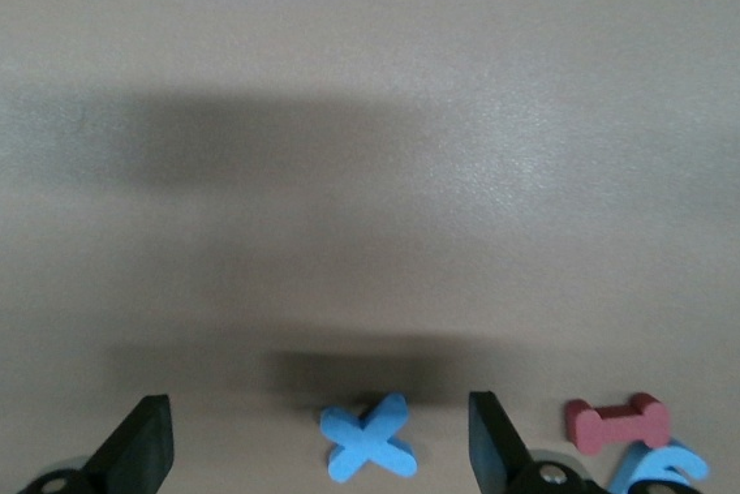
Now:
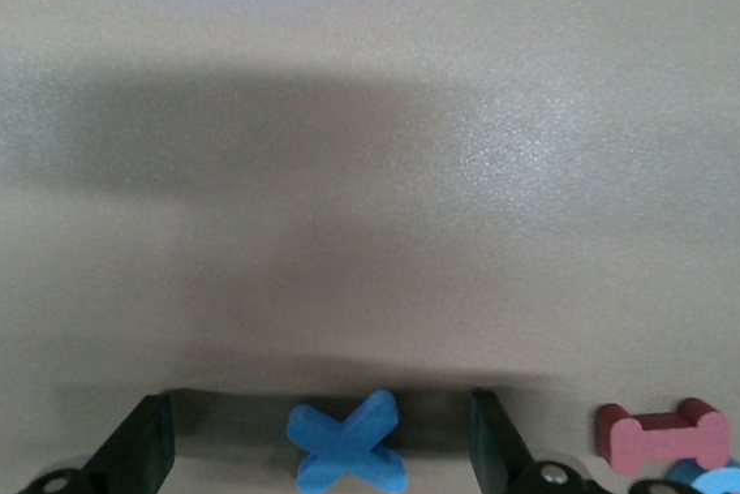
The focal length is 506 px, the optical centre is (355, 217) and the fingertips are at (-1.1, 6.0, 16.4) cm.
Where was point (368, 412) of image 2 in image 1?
[384, 412]
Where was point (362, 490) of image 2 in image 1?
[381, 473]
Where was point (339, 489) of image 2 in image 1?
[362, 472]
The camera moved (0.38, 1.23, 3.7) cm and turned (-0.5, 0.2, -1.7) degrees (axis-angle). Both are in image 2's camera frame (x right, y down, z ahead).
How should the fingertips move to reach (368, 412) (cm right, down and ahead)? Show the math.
In image 1: (384, 412)
Lens distortion: small
Without the rotation = (384, 412) rotated by (0.5, -0.2, 1.7) degrees = (376, 408)
Parallax in x = 376 - 368 = 8 px, too small to triangulate
Estimated depth ~ 13.6 cm
Right of the camera = (x - centre x) * depth / focal length = (368 - 355) * 13.6 / 506 = 0.3 cm
Down from the camera = (y - centre y) * depth / focal length = (412 - 217) * 13.6 / 506 = 5.2 cm
Offset = (right, down, depth) - fingertips = (0.3, 5.2, 13.6) - (-1.1, 6.0, 16.4) = (1.4, -0.8, -2.8) cm
Would closing now pinch that exact spot? maybe
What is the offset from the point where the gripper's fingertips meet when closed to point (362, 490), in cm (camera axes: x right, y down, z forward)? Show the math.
In image 1: (381, 473)
Lens distortion: small
Without the rotation = (381, 473) rotated by (0.5, -0.2, 1.7) degrees = (372, 468)
Parallax in y = 468 - 490 = -22 px
Pixels from centre = 468 - 217 = 251 px
Depth = (focal length * move down - pixels from centre * move ahead) / parallax = (506 * 1.23 - 251 * 3.7) / (-22) = (622.38 - 928.7) / (-22) = -306.32 / (-22) = 13.9 cm
Right of the camera = (x - centre x) * depth / focal length = (362 - 355) * 13.9 / 506 = 0.2 cm
Down from the camera = (y - centre y) * depth / focal length = (490 - 217) * 13.9 / 506 = 7.5 cm
Offset = (right, down, depth) - fingertips = (0.2, 7.5, 13.9) - (-1.1, 6.0, 16.4) = (1.3, 1.5, -2.5) cm
Would closing now pinch that exact spot? maybe
